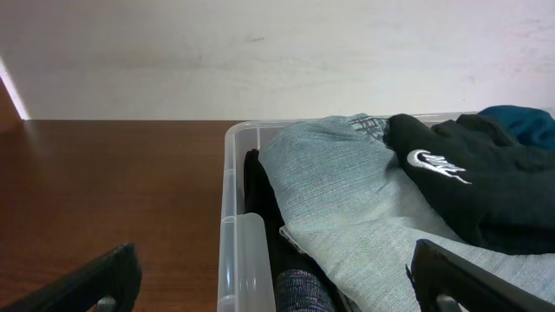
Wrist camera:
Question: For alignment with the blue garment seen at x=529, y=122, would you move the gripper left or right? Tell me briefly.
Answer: Right!

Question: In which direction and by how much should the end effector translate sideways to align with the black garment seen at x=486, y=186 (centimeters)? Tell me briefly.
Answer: Best guess: 12.0 cm to the right.

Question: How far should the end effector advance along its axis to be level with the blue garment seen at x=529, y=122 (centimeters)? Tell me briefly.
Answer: About 19.2 cm, forward only.

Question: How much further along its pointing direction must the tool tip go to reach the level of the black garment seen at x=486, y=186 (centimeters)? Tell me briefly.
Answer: Approx. 6.6 cm.

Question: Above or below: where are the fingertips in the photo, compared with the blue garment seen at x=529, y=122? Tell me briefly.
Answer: In the photo, the fingertips are below the blue garment seen at x=529, y=122.

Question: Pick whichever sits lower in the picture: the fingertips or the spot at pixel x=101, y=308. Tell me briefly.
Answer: In the picture, the spot at pixel x=101, y=308 appears lower than the fingertips.

